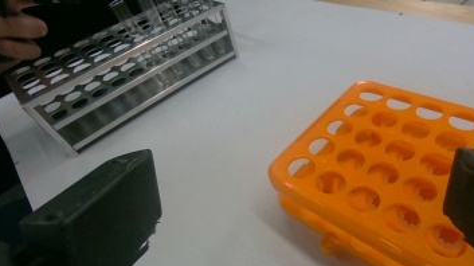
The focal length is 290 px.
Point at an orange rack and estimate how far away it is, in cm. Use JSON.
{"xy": [359, 175], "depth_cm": 17.8}
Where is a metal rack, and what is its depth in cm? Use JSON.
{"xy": [79, 93], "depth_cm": 32.3}
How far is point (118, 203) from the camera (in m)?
0.069
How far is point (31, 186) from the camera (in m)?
0.302
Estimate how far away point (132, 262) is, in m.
0.073
